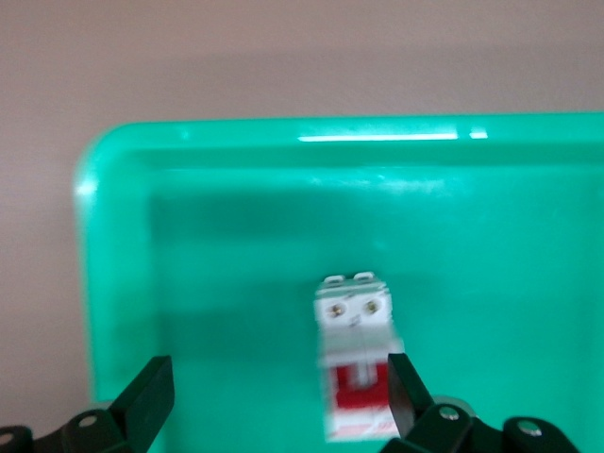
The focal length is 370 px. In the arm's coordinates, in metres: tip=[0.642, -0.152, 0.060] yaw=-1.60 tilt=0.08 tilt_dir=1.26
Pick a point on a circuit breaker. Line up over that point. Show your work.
Circuit breaker: at (354, 364)
Going straight down, the gripper lands at: (293, 314)
Offset right in the picture ≈ 0.033 m
Offset up in the picture ≈ -0.004 m
Picture right, in the arm's axes = (cos(yaw), sin(yaw)) = (cos(-1.60), sin(-1.60)) = (-0.029, -1.000)
Picture up, in the arm's axes = (-sin(yaw), cos(yaw)) = (1.000, -0.029)
Move = offset right × picture right + offset up × picture up = 0.033 × (-0.029, -1.000) + (-0.004) × (1.000, -0.029) = (-0.005, -0.033) m
New position = tip + move = (0.642, -0.152) + (-0.005, -0.033) = (0.637, -0.185) m
Length of the move = √((-0.005)² + (-0.033)²) = 0.033 m
Lined up already (within 0.02 m)? 0.033 ≥ 0.02, so no
